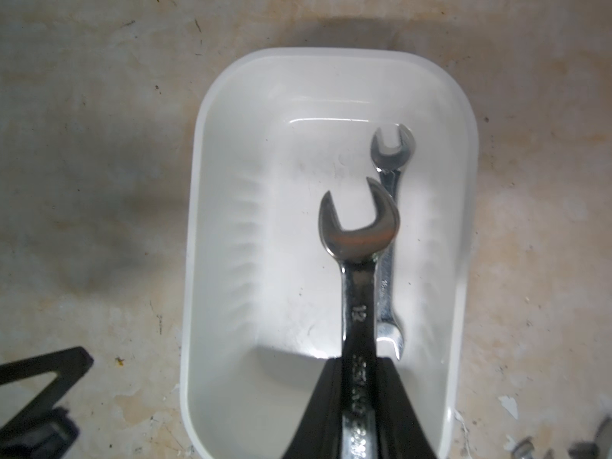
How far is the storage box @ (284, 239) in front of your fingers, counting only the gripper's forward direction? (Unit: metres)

About 0.127 m

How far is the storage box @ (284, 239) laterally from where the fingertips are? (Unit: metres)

0.052 m left

